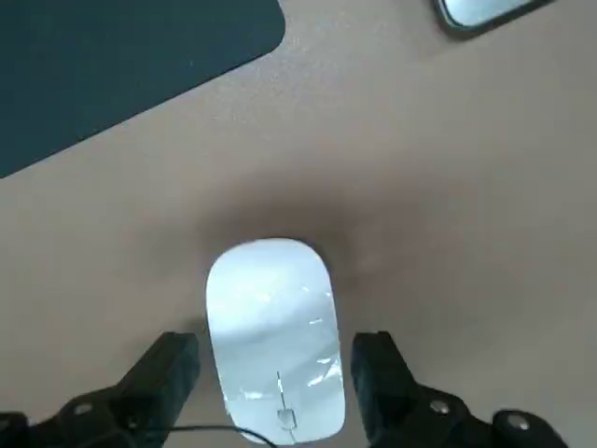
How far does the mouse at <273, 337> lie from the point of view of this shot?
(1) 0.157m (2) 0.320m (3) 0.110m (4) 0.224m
1
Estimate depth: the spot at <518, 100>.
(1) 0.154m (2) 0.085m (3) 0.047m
1
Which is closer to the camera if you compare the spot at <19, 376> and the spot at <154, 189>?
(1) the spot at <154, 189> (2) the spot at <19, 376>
1
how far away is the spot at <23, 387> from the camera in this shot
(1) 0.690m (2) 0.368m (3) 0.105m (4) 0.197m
4
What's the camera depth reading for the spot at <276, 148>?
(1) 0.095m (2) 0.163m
2
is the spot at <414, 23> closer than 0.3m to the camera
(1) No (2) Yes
2
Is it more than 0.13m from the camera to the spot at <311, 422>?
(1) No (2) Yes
2
